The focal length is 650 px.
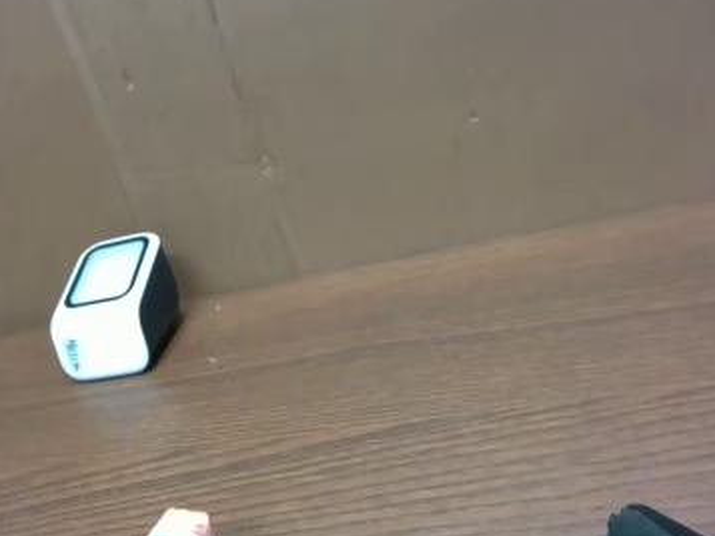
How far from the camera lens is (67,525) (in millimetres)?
390

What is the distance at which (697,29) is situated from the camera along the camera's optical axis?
1.770 ft

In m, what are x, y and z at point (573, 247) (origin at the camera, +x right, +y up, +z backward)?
(0.182, 0.017, -0.573)

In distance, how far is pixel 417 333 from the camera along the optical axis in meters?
0.505

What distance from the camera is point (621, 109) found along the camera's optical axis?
0.570m

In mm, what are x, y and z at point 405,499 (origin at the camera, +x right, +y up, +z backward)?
(25, -125, -350)

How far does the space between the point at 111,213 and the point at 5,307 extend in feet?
0.656

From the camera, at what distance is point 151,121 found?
0.610m

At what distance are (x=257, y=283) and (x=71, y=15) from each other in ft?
1.005

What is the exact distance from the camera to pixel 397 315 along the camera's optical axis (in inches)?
21.23

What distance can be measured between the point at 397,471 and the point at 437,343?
0.442 ft

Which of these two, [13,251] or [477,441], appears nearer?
[477,441]

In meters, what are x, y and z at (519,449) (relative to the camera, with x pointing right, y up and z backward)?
(0.089, -0.101, -0.365)

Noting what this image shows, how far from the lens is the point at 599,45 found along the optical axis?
0.550 metres

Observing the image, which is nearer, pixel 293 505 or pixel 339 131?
pixel 293 505

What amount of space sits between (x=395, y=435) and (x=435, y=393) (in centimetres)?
4.6

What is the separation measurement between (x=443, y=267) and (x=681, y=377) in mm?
248

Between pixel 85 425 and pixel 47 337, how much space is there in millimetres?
232

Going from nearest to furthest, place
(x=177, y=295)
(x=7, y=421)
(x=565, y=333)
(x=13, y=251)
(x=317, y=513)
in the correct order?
(x=317, y=513), (x=565, y=333), (x=7, y=421), (x=177, y=295), (x=13, y=251)

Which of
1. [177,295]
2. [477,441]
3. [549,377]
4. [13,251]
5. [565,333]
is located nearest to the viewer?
[477,441]

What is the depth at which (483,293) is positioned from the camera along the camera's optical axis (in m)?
0.537

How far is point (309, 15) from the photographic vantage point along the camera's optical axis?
55.9 cm

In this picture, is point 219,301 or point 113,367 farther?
point 219,301
